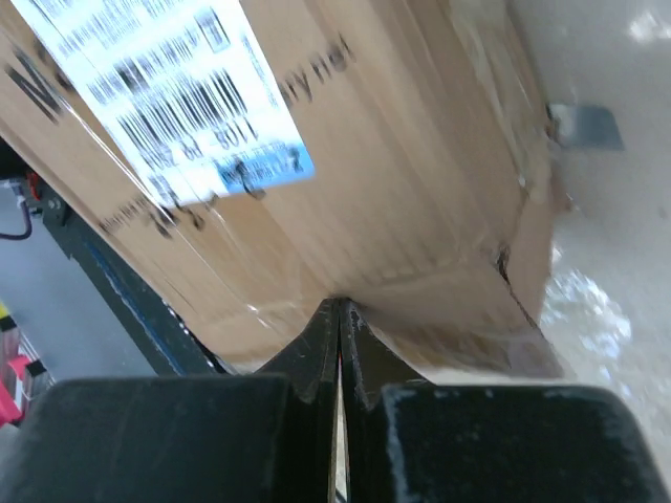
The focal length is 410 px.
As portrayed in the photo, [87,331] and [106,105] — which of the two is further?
[87,331]

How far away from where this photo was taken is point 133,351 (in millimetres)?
510

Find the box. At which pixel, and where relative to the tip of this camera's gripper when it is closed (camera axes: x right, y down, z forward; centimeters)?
(398, 157), offset (1.5, -4.3, -4.7)

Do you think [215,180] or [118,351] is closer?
[215,180]

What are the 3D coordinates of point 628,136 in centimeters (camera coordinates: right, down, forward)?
(11.5, -4.9, 16.5)

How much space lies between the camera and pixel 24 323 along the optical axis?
762 mm

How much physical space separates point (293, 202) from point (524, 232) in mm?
69

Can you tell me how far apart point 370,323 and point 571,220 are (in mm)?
111

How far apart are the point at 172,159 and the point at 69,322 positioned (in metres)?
0.61

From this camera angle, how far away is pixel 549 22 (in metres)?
0.17

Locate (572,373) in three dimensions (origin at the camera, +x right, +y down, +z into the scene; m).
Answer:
(0.118, 0.060, 0.211)

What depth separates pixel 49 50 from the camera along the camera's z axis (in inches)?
5.14

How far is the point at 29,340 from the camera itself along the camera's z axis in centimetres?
78.0

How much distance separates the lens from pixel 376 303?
136mm

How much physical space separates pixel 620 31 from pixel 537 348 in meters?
0.13

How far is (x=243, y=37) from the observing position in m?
0.10

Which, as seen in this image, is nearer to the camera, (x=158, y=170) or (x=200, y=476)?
(x=200, y=476)

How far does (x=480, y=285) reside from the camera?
0.380 feet
